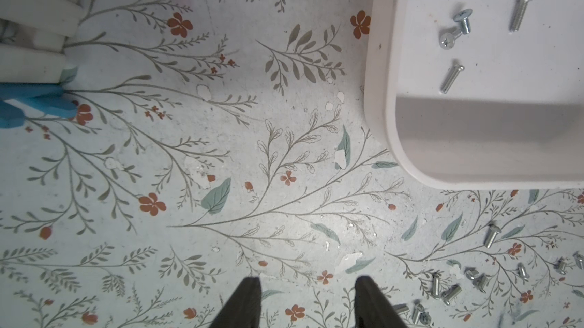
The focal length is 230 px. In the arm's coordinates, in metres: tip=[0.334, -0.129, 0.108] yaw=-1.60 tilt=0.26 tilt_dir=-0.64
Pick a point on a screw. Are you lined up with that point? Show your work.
Screw: pixel (521, 3)
Where the gripper would land: (295, 189)
Error right in the picture ≈ 0.176 m
Error up in the picture ≈ 0.136 m
Picture right, in the arm's axes = (cos(yaw), sin(yaw)) = (cos(-1.60), sin(-1.60)) = (-0.029, -1.000)
Picture up, in the arm's axes = (-sin(yaw), cos(yaw)) = (1.000, -0.029)
Move = error right × picture right + error up × picture up = 0.176 × (-0.029, -1.000) + 0.136 × (1.000, -0.029) = (0.131, -0.180) m
Goal = tip + move = (0.334, -0.129) + (0.131, -0.180) = (0.465, -0.309) m
Distance to move = √(0.131² + (-0.180)²) = 0.223 m
Lined up (within 0.02 m)? 0.223 ≥ 0.02, so no
